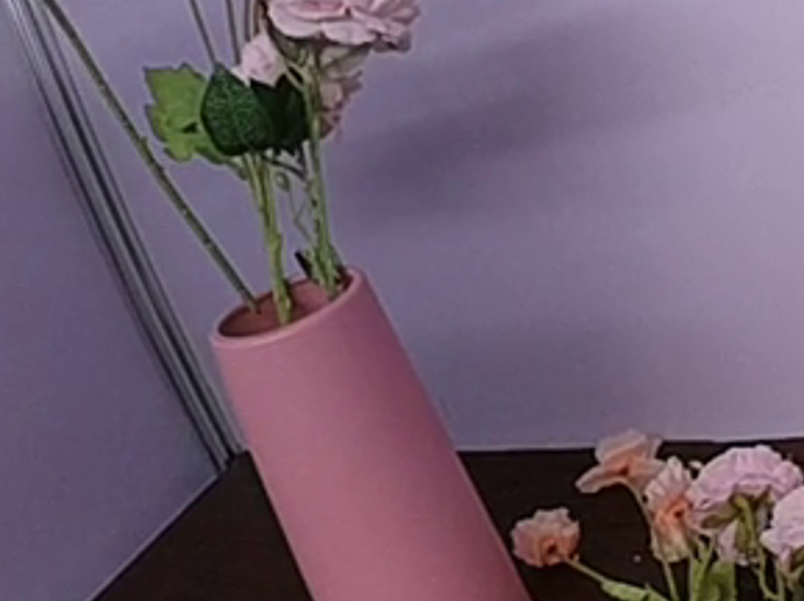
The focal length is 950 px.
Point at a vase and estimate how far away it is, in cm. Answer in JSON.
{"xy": [396, 546], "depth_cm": 47.0}
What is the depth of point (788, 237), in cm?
64.1
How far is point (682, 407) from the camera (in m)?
0.733
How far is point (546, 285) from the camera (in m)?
0.741
